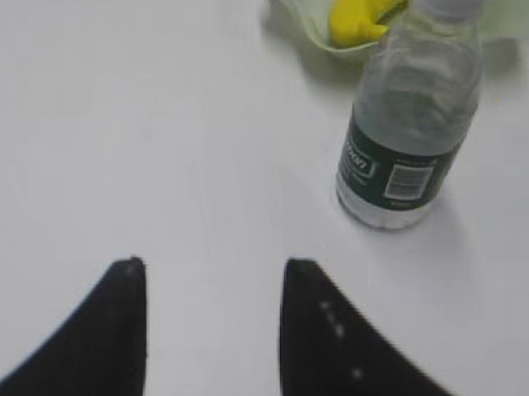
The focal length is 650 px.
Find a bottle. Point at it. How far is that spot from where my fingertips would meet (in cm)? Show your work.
Where the fingertips would meet: at (212, 324), depth: about 12.0 cm
Bottle: at (417, 95), depth: about 31.5 cm
Ahead = object depth - fingertip depth = 31.5 - 12.0 = 19.5 cm
Right of the fingertips: about 10.3 cm
Down from the fingertips: about -5.3 cm
Distance = sqrt(ahead^2 + right^2 + down^2) = sqrt(19.5^2 + 10.3^2 + (-5.3)^2) = 22.7 cm
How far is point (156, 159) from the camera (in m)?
0.430
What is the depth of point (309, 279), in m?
0.107
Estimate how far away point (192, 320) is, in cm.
36.0
